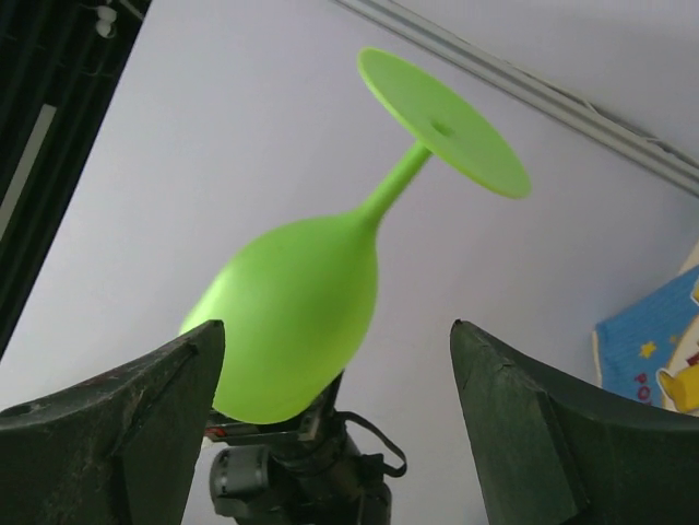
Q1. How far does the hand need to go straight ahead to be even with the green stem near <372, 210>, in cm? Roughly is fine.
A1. Roughly 5 cm ahead of the tips.

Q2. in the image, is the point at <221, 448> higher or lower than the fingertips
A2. The point at <221, 448> is lower in the image.

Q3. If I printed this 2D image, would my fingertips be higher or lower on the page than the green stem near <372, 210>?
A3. The fingertips are lower in the 2D image.

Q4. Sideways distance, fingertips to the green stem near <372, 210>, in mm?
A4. Around 13 mm to the right.

